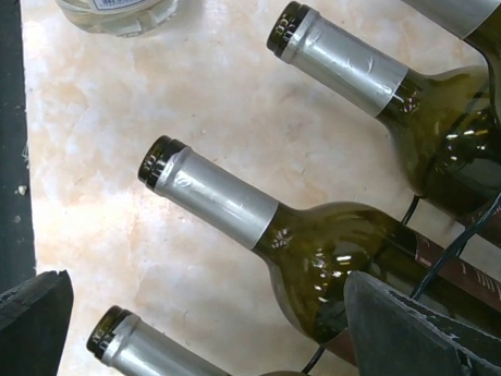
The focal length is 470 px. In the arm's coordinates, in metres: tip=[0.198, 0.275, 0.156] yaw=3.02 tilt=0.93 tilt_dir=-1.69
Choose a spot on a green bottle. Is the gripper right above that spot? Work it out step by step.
Green bottle: at (431, 110)
Going straight down, the gripper lands at: (210, 265)
Offset right in the picture ≈ 0.108 m
Offset up in the picture ≈ 0.078 m
Picture right, in the arm's axes = (cos(yaw), sin(yaw)) = (cos(3.02), sin(3.02)) = (-0.993, 0.121)
Picture up, in the arm's axes = (-sin(yaw), cos(yaw)) = (-0.121, -0.993)
Move = offset right × picture right + offset up × picture up = 0.108 × (-0.993, 0.121) + 0.078 × (-0.121, -0.993) = (-0.117, -0.064) m
Target = tip + move = (0.198, 0.275) + (-0.117, -0.064) = (0.081, 0.211) m
Length of the move = √((-0.117)² + (-0.064)²) = 0.133 m
Lined up (within 0.02 m)? 0.133 ≥ 0.02, so no
